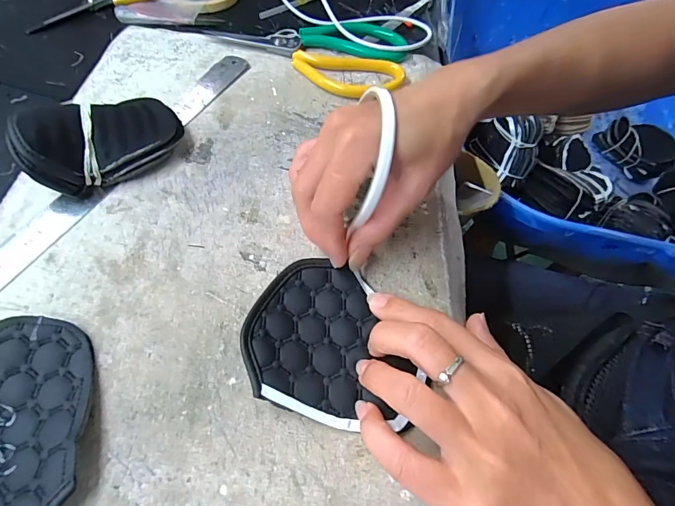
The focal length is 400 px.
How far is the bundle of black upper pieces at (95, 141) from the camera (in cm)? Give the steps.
Edge pixels: (6, 146), (184, 133)
Physical size ≈ 12.6 cm
Size in the image = √((184 - 6)² + (146 - 133)²) = 178 px
Depth = focal length × physical size / size in the image = 400 × 12.6 / 178 = 28.3 cm
